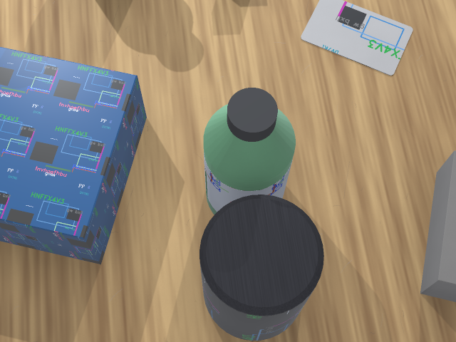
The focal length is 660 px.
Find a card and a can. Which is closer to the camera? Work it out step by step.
Card: pixel (358, 34), depth ≈ 57.5 cm
Can: pixel (259, 265), depth ≈ 38.4 cm
Depths: 38.4 < 57.5
Closer: can
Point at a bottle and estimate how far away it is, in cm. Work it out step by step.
Pixel: (247, 149)
Endpoints: (204, 152), (294, 147)
Size in the image = sqrt((294 - 204)^2 + (152 - 147)^2) = 90 px
Physical size ≈ 5.8 cm
Depth = focal length * physical size / size in the image = 660 * 5.8 / 90 = 42.5 cm
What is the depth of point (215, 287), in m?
0.381
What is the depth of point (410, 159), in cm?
53.1
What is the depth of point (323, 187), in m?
0.521
